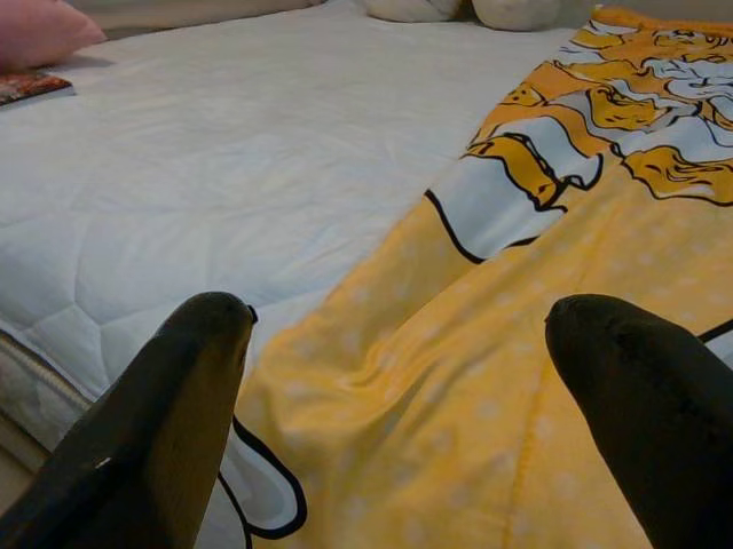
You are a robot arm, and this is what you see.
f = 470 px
is the surface at <620, 303> nearer to camera compared to the surface at <258, 370>
True or false?

True

What distance separates the surface at <449, 466> from the camera? I need it in metres.

0.196 m

Please tell me the depth of the surface at <299, 464> as seen from the camera. I need it in metres.

0.213 m

Say whether the surface at <45, 402> sits closer to the lens than the surface at <187, 223> does. True or false?

True

